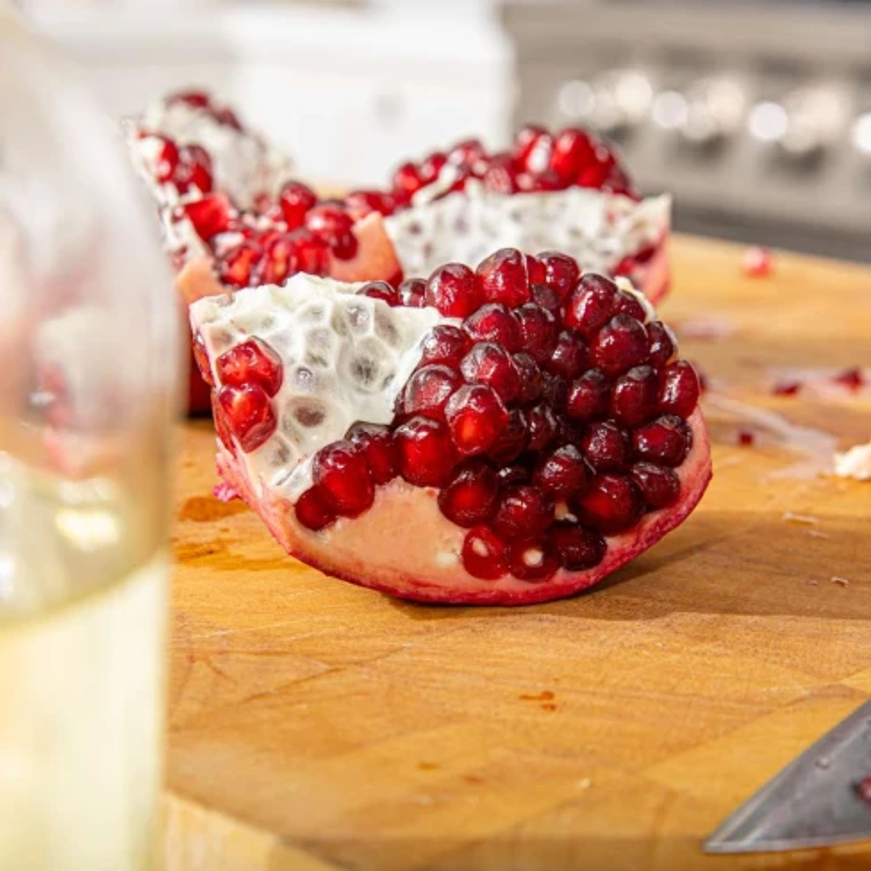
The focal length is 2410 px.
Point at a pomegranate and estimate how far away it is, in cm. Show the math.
Position in the image: (456, 425)
Edge pixels: (216, 400), (709, 454)
Size in pixels = sqrt((709 - 216)^2 + (454 - 400)^2) = 496 px
Actual size ≈ 8.3 cm
Depth = focal length * actual size / size in pixels = 2410 * 8.3 / 496 = 40.3 cm
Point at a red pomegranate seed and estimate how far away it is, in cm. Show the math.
Position in the image: (343, 479)
Edge pixels: (329, 445), (359, 514)
Size in pixels = sqrt((359 - 329)^2 + (514 - 445)^2) = 75 px
Actual size ≈ 1.3 cm
Depth = focal length * actual size / size in pixels = 2410 * 1.3 / 75 = 41.8 cm
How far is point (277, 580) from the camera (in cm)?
42.1
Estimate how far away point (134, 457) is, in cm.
30.6
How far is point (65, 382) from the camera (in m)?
0.304
